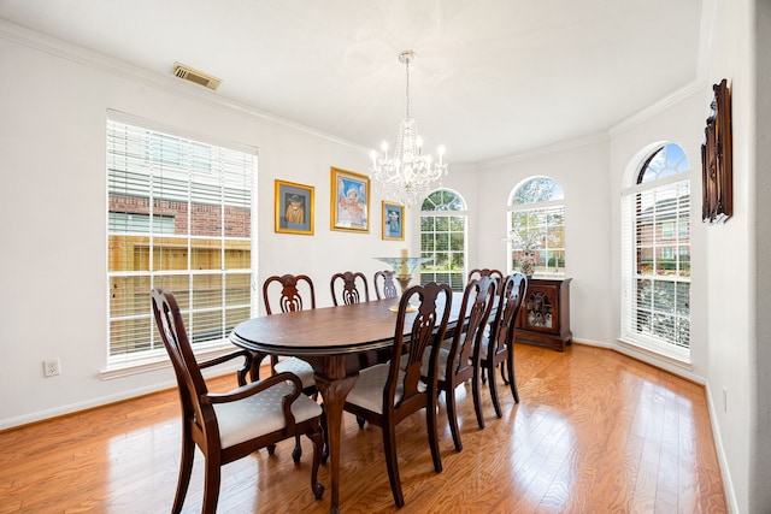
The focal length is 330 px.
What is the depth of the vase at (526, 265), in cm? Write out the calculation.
Edge pixels: (528, 249), (526, 276)
Actual span: about 38.3 cm
Apparent span = sqrt((528 - 526)^2 + (276 - 249)^2) = 27 px
Distance from the camera = focal length * actual span / apparent span = 330 * 38.3 / 27 = 468.1 cm
